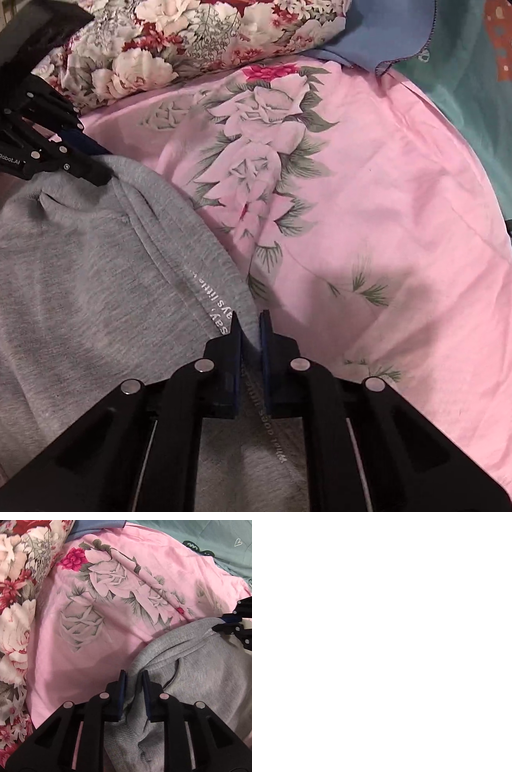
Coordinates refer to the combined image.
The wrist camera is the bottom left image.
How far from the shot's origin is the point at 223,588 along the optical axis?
243mm

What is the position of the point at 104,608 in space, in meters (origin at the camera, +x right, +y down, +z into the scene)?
(-0.028, -0.048, 0.147)

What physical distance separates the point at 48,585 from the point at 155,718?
215 mm

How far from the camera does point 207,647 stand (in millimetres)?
161

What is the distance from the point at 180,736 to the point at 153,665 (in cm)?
9.4

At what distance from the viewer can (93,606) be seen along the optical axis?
0.14 meters

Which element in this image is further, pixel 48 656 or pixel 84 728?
pixel 48 656

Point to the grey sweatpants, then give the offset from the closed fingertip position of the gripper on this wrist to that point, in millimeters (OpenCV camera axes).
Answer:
[211, 673], offset (122, 11, 15)

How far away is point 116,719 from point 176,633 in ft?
0.39

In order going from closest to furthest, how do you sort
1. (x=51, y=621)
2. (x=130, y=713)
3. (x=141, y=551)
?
(x=130, y=713) < (x=51, y=621) < (x=141, y=551)

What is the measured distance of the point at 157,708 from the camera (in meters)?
0.07

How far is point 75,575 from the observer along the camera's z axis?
0.15 m

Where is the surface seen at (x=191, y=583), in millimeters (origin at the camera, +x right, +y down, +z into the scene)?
(140, -136, 204)

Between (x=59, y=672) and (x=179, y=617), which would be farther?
(x=179, y=617)

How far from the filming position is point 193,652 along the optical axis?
0.15 metres

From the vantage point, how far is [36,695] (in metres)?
0.10

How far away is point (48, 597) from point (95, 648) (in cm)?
10.7

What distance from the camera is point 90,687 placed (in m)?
0.12
